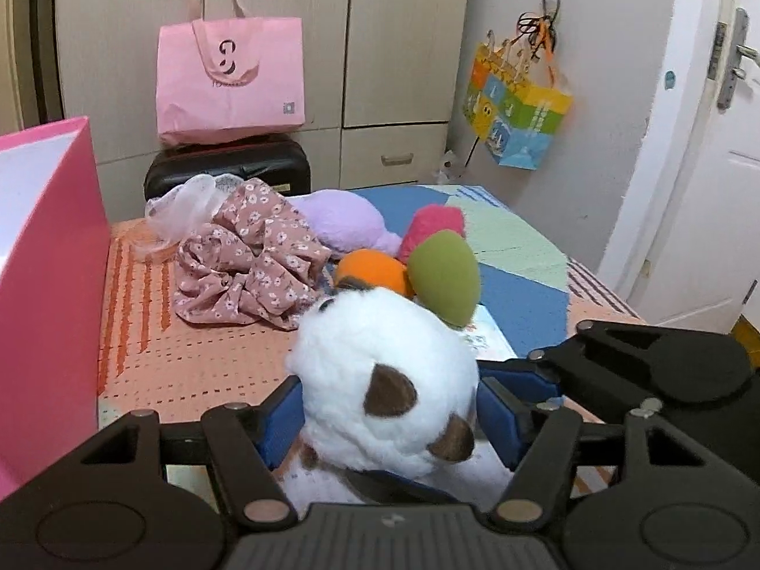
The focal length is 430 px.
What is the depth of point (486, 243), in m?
0.371
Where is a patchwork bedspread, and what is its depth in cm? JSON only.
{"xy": [201, 345], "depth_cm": 24.1}
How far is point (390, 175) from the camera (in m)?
1.250
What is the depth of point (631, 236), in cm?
78.1
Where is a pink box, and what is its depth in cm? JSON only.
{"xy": [33, 288], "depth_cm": 13.1}
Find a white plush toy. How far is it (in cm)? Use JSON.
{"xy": [385, 386], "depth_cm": 13.8}
